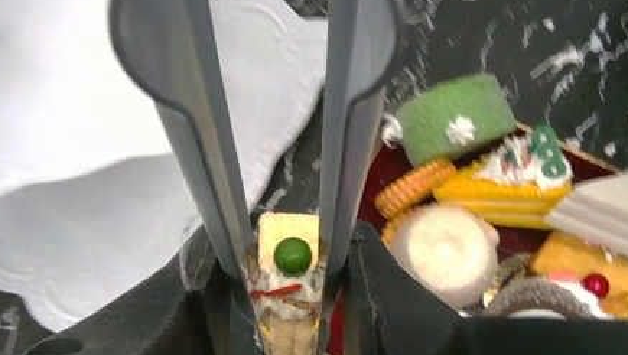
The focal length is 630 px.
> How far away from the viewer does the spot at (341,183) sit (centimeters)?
8.6 cm
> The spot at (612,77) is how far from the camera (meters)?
0.380 m
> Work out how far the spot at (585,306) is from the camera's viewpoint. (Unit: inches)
11.8 in
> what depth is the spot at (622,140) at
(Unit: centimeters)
36.7 cm
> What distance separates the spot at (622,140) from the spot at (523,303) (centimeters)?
13.2 cm
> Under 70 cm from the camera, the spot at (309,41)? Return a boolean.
True
